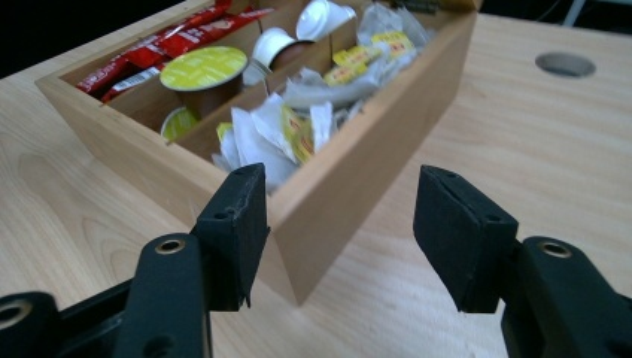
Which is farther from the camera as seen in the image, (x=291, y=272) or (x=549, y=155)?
(x=549, y=155)

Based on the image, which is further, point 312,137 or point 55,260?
point 55,260

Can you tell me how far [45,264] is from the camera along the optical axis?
0.684 feet

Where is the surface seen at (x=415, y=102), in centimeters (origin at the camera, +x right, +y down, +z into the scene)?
(6.1, -4.7, 19.9)

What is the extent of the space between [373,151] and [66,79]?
223 millimetres

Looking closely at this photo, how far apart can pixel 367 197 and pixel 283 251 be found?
0.077 m

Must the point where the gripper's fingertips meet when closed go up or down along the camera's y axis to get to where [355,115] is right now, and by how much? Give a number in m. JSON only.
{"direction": "up", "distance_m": 0.038}

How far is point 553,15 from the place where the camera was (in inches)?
65.49

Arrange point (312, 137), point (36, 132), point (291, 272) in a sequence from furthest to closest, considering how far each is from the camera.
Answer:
point (36, 132), point (312, 137), point (291, 272)

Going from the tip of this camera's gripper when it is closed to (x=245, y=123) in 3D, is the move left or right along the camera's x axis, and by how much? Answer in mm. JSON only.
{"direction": "left", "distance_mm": 43}

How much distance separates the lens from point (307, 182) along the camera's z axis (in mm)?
134

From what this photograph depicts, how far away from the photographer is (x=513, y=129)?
0.836 feet

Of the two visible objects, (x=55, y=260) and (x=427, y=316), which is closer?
(x=427, y=316)

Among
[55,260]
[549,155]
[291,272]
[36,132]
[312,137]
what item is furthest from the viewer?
[36,132]

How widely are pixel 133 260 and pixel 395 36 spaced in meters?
0.246

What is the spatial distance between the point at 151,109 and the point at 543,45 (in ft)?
1.246

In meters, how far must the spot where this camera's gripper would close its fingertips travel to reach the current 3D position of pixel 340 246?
0.086

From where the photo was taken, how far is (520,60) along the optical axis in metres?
0.321

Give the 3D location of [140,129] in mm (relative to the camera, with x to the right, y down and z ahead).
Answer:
(-93, -26, 172)

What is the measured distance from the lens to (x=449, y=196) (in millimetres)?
79

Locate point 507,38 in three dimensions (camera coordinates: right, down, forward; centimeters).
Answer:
(21.1, -15.4, 35.3)

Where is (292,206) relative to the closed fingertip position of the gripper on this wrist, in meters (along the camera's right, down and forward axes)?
(-0.018, 0.004, 0.015)

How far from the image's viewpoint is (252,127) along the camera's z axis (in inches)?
6.22

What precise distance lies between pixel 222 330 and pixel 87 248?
0.118 meters

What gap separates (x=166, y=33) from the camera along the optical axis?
10.10 inches

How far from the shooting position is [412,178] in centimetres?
23.0

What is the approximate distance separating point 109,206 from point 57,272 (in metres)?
0.053
